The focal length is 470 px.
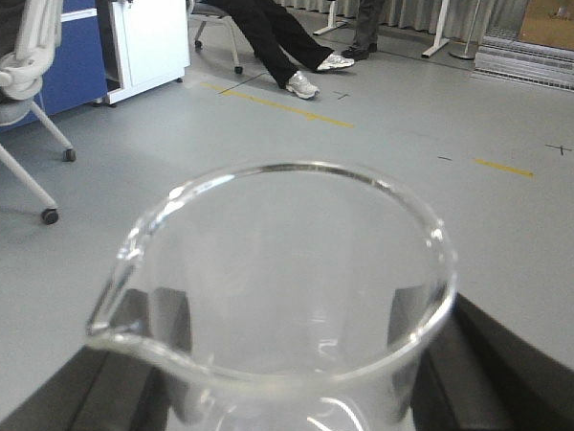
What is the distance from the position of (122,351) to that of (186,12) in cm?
316.0

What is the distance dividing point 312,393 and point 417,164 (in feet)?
7.82

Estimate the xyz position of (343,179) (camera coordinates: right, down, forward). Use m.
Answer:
(0.015, -0.010, 0.126)

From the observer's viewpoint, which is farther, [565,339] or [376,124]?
[376,124]

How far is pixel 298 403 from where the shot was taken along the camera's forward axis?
101 mm

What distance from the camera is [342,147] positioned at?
8.079 feet

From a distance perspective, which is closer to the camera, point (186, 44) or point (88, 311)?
point (88, 311)

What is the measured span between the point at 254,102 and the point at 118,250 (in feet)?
5.08

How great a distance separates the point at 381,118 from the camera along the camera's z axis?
9.274 feet

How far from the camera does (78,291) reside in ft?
4.95

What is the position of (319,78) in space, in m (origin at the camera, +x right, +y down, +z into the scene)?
(0.230, -0.991, 3.366)

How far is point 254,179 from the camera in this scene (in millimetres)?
126

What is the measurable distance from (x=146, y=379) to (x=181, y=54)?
3188 millimetres

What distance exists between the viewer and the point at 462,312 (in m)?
0.11

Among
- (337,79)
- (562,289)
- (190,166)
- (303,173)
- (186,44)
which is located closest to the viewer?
(303,173)

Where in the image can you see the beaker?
[281, 271]

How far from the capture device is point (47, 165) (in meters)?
2.14

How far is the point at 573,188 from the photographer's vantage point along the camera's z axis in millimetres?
2250
